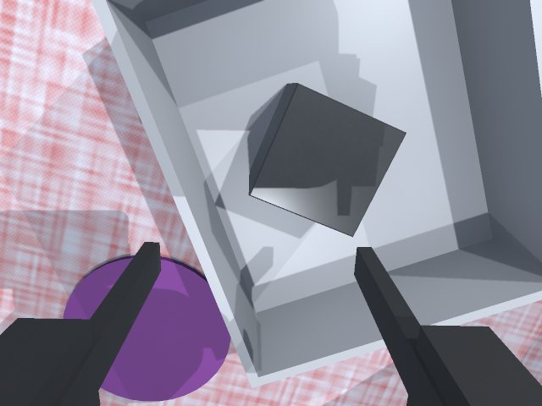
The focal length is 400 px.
is the cube at (322,159) closer than 11 inches to the camera
Write 1 for yes and 0 for no.
=> 1
How far back from the lens is the coaster at (162,333) in inches?
=> 9 inches
Tell me the distance from the viewpoint to the bin at (427,202). In inches, please.
=> 9 inches
How far does the camera sit from the surface at (167,262) in inches?
=> 9 inches
What's the distance to the surface at (192,90) from the camera position in inches?
=> 8 inches
the depth at the surface at (260,266) in inches?
=> 9 inches
